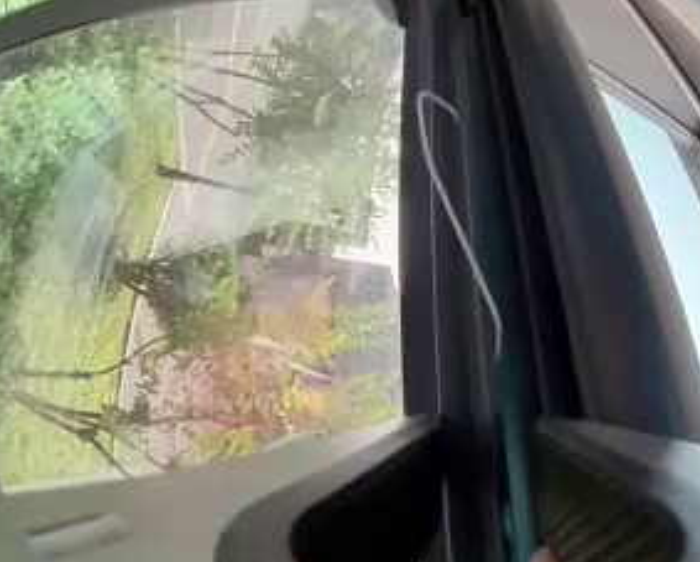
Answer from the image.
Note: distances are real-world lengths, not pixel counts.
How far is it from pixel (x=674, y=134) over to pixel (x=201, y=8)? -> approximately 85.8 centimeters
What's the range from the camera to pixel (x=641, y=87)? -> approximately 47.1 centimeters
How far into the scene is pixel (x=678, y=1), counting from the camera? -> approximately 30.8 centimeters
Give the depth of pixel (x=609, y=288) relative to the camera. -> approximately 9.6 centimeters
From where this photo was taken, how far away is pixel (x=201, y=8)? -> approximately 40.8 centimeters
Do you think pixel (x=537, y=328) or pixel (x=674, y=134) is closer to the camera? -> pixel (x=537, y=328)
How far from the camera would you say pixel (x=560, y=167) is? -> approximately 11.1 centimeters
